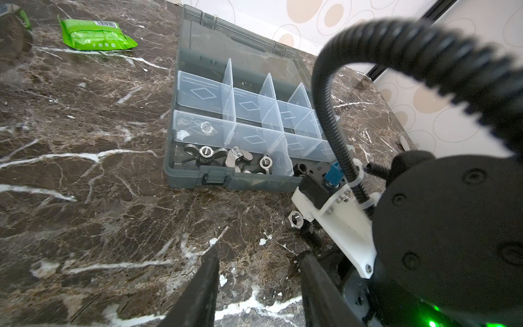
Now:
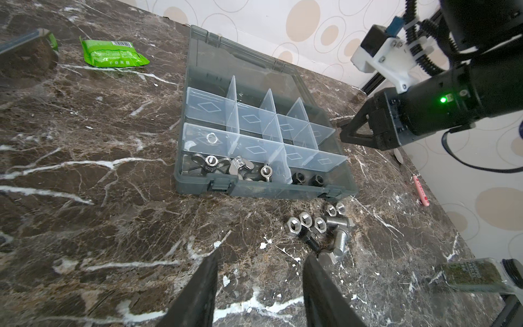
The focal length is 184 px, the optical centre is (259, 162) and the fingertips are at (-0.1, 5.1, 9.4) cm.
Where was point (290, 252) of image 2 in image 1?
[291, 248]
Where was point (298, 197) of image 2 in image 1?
[300, 190]
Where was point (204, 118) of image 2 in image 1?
[198, 106]
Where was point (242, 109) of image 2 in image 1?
[240, 95]
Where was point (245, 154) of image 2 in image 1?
[243, 145]
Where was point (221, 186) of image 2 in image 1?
[215, 179]
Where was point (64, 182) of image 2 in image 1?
[43, 177]
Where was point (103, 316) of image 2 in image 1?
[88, 322]
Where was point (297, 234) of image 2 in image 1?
[299, 229]
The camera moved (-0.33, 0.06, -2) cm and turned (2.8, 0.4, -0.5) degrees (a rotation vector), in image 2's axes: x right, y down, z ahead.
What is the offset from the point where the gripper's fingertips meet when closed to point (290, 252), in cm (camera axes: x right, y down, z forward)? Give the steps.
Match in image 1: (291, 248)
Lens distortion: small
Without the rotation = (291, 248) rotated by (-2.8, -0.4, 0.5) degrees = (290, 259)
Shift in y = 259 - 252 = 7 px, too small to triangulate
Depth ~ 26.8 cm
Right of the camera ~ 4.5 cm
Down from the camera ~ 12.2 cm
Offset = (right, down, depth) - fingertips = (4.5, 12.2, 26.8) - (-0.1, 5.1, 9.4) = (4.6, 7.1, 17.4) cm
Would the fingertips close on that exact spot? no
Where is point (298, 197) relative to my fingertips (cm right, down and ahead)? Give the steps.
Match in image 1: (300, 190)
Lens distortion: small
Without the rotation = (300, 190) rotated by (-2.8, -0.4, 0.5) degrees = (299, 200)
Shift in y = 200 - 197 = 3 px, too small to triangulate
Depth ~ 30.7 cm
Right of the camera ~ 6.5 cm
Down from the camera ~ 5.4 cm
Offset = (right, down, depth) - fingertips = (6.5, 5.4, 30.7) - (-0.1, 5.1, 9.4) = (6.6, 0.3, 21.3) cm
Would the fingertips close on that exact spot? no
